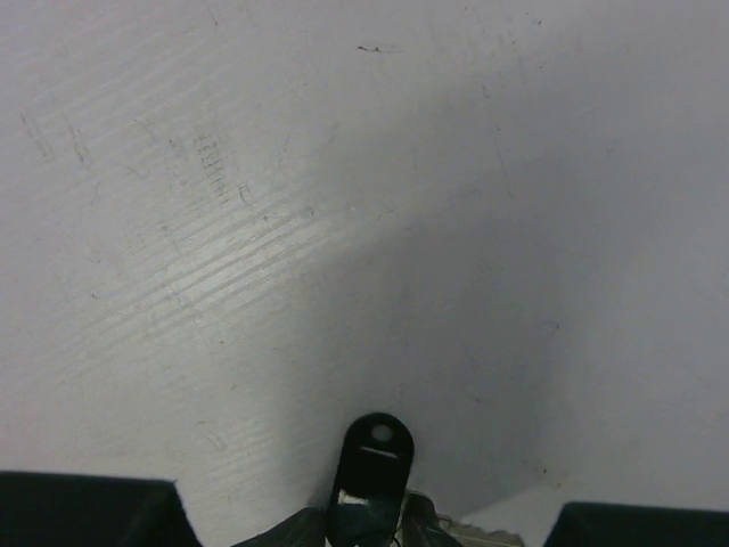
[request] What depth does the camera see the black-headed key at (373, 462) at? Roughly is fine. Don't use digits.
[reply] one hundred thirty millimetres
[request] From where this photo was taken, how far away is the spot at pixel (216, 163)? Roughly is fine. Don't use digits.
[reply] one hundred fifteen millimetres
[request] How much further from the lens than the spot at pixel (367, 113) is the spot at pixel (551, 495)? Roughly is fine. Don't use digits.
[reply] thirty-one millimetres
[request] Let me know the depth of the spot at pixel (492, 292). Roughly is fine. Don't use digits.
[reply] one hundred twenty-three millimetres
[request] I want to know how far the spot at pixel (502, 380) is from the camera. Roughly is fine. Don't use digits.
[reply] one hundred thirty millimetres
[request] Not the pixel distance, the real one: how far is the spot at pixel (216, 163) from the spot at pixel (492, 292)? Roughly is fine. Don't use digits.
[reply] eighty-one millimetres
